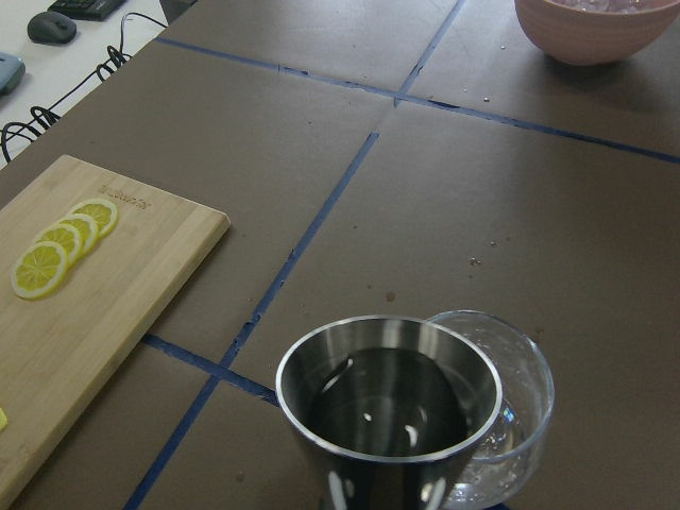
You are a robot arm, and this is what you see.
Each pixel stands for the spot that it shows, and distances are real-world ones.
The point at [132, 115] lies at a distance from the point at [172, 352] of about 0.357 m.
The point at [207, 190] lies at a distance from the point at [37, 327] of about 0.213 m.
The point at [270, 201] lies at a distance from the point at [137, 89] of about 0.297 m.
